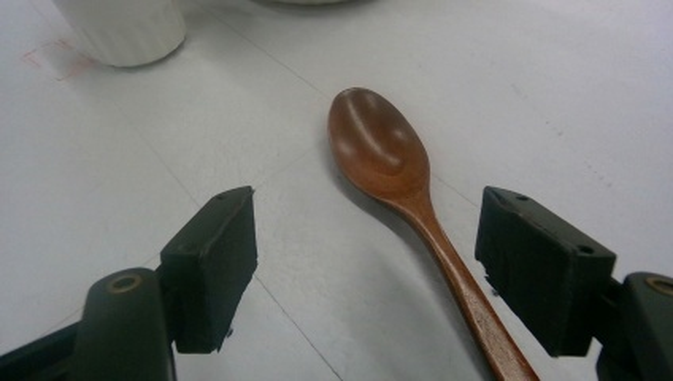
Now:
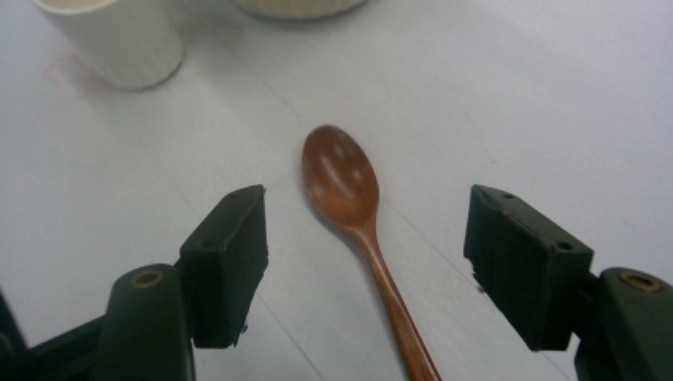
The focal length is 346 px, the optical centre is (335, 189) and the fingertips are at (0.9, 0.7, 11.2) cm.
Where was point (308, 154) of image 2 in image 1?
[336, 121]
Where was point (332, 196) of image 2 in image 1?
[369, 167]
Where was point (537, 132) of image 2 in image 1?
[603, 103]
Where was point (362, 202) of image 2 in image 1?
[408, 173]
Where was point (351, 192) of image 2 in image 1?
[395, 159]
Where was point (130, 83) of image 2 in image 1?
[122, 58]
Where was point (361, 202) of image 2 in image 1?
[406, 173]
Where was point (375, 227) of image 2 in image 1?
[430, 200]
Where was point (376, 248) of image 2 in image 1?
[435, 226]
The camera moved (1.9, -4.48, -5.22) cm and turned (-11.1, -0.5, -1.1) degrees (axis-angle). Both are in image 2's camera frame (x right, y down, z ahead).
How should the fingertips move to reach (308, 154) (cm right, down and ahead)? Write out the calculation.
In image 1: (336, 121)
Lens distortion: small
Without the rotation = (336, 121) rotated by (11.1, 0.5, 1.1) degrees = (341, 48)
Disparity in y = 48 - 154 = -106 px
Pixels from centre = 48 - 189 = -141 px
Depth = (focal length · move down - pixels from centre · move ahead) / disparity = (346 · (-4.48) - (-141) · (-5.22)) / (-106) = (-1550.08 - 736.02) / (-106) = -2286.1 / (-106) = 21.6 cm
Right of the camera = (x - centre x) · depth / focal length = (308 - 335) · 21.6 / 346 = -1.7 cm
Down from the camera = (y - centre y) · depth / focal length = (154 - 189) · 21.6 / 346 = -2.2 cm
Offset = (right, down, depth) - fingertips = (-1.7, -2.2, 21.6) - (0.9, 0.7, 11.2) = (-2.6, -2.9, 10.4) cm
Is that point where the fingertips would close? no
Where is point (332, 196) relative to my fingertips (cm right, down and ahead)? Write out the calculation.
In image 1: (369, 167)
Lens distortion: small
Without the rotation = (369, 167) rotated by (11.1, 0.5, 1.1) degrees = (374, 99)
Disparity in y = 99 - 196 = -97 px
Pixels from centre = 99 - 189 = -90 px
Depth = (focal length · move down - pixels from centre · move ahead) / disparity = (346 · (-4.48) - (-90) · (-5.22)) / (-97) = (-1550.08 - 469.8) / (-97) = -2019.88 / (-97) = 20.8 cm
Right of the camera = (x - centre x) · depth / focal length = (332 - 335) · 20.8 / 346 = -0.2 cm
Down from the camera = (y - centre y) · depth / focal length = (196 - 189) · 20.8 / 346 = 0.4 cm
Offset = (right, down, depth) - fingertips = (-0.2, 0.4, 20.8) - (0.9, 0.7, 11.2) = (-1.1, -0.3, 9.6) cm
Is that point where the fingertips would close? no
